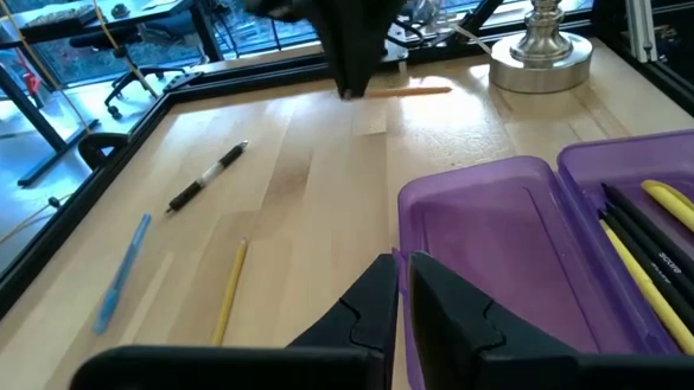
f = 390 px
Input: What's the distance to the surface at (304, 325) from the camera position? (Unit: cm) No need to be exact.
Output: It's about 30 centimeters away.
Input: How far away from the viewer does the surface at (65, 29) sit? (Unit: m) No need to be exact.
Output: That's 1.81 meters.
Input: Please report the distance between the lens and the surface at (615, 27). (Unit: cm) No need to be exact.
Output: Roughly 55 centimeters.
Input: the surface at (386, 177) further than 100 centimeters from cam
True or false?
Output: False
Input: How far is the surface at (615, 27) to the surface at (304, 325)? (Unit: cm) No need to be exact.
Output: About 60 centimeters apart.
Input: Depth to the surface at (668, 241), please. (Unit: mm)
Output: It's about 281 millimeters away.
